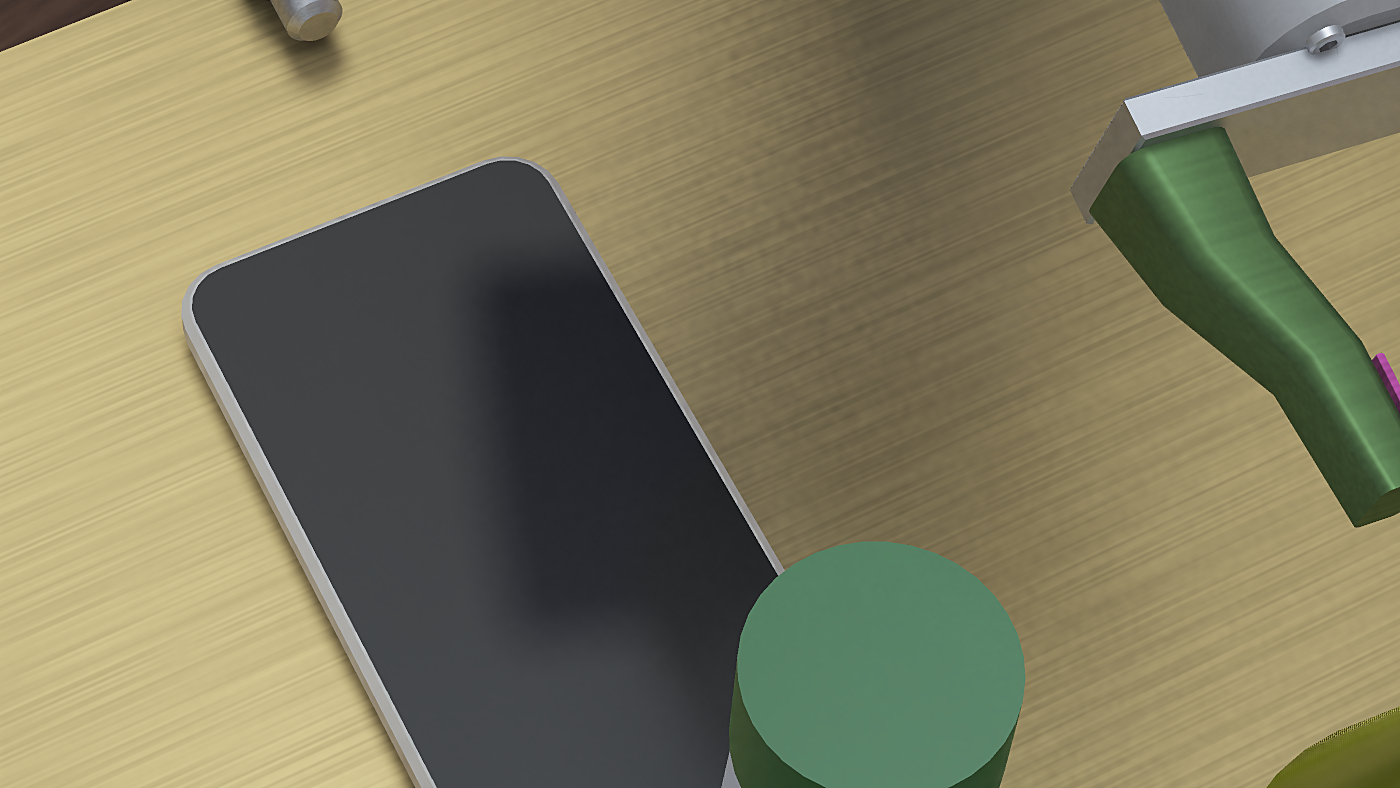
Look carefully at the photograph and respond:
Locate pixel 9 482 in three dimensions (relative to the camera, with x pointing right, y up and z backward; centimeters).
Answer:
(-12.1, -1.5, -66.6)

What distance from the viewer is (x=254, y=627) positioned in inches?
25.73

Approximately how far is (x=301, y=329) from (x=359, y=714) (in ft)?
0.240

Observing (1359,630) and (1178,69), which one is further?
(1178,69)

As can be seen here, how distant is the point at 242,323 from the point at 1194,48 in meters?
0.236

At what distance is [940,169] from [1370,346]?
3.36 inches

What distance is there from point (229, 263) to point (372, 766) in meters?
0.099

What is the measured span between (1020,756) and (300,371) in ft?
0.468

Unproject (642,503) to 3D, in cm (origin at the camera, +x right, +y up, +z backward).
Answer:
(-1.0, -1.9, -66.0)

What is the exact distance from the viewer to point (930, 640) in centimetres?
39.7

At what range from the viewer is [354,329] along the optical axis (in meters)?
0.675

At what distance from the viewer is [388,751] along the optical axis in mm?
642

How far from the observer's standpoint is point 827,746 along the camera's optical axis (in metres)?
0.391

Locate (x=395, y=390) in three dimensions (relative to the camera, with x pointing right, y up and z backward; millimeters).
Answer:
(-53, 1, -669)

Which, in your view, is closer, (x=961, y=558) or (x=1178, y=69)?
(x=961, y=558)

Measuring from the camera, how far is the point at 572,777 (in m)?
0.632

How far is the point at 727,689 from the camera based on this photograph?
0.642m

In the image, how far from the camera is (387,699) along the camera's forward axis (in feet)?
2.095

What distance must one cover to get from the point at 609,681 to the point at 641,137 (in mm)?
118

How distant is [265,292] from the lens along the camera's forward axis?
67.9 centimetres
